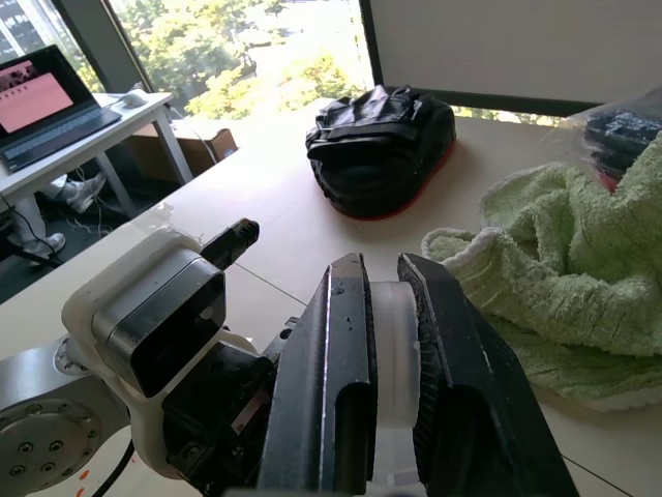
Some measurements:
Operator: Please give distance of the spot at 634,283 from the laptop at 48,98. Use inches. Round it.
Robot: ~49 in
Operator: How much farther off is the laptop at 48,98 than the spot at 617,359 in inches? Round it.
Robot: ~31 in
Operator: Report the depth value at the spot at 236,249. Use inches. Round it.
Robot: ~7 in
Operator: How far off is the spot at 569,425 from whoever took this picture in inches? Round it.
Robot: ~11 in
